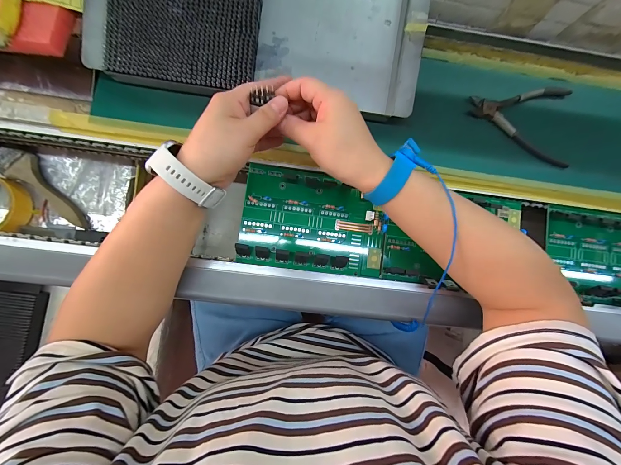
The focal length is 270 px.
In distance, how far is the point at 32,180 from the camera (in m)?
0.391

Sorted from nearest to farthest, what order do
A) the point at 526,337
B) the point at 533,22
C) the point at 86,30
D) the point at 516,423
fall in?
the point at 516,423, the point at 526,337, the point at 86,30, the point at 533,22

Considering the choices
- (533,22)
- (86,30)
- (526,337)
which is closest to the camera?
(526,337)

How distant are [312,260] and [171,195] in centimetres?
16.4

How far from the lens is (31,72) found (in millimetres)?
401

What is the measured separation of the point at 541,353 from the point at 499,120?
289 millimetres

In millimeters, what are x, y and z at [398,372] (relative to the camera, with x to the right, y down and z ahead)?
(87, 138, 270)

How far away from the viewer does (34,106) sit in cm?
31.6

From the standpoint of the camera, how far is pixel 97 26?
0.996 ft

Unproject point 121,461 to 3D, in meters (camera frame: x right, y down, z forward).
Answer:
(-0.133, 0.160, 0.191)

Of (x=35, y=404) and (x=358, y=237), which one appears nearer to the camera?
(x=35, y=404)

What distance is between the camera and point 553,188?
1.127 ft

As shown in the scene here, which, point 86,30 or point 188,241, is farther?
point 86,30

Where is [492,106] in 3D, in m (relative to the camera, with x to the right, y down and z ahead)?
(0.242, -0.167, 0.362)

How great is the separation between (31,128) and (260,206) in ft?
0.930

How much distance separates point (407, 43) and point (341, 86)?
0.087m

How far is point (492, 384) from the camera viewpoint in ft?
0.747

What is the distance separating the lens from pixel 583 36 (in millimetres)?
454

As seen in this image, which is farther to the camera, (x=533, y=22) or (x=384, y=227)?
(x=533, y=22)

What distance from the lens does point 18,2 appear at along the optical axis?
0.953 ft

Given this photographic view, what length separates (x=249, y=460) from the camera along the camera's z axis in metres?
0.188

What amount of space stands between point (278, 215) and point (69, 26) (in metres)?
0.319

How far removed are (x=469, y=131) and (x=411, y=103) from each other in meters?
0.108
